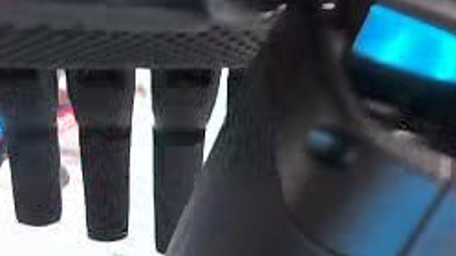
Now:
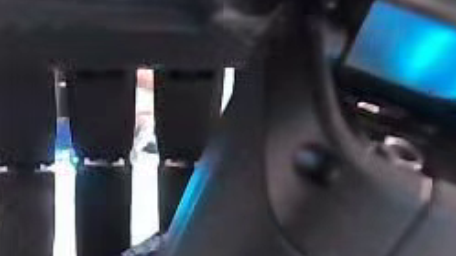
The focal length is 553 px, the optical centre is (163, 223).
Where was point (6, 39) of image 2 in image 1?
on the gripper
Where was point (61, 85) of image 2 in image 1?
on the gripper
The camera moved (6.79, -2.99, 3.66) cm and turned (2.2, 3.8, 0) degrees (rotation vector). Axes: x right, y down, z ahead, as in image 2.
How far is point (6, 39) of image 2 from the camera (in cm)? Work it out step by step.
Same point in image 1: it moves with the camera, so can't triangulate
Depth ≈ 5.2 cm
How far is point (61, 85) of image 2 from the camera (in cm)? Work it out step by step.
Same point in image 1: it moves with the camera, so can't triangulate
Depth ≈ 5.4 cm
